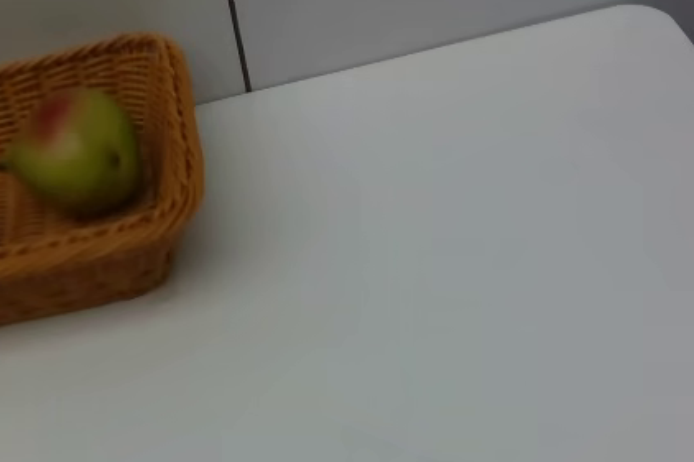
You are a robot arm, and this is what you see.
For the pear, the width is 7.0 cm.
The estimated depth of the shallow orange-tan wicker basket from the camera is 49.4 cm.
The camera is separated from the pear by 54.8 cm.
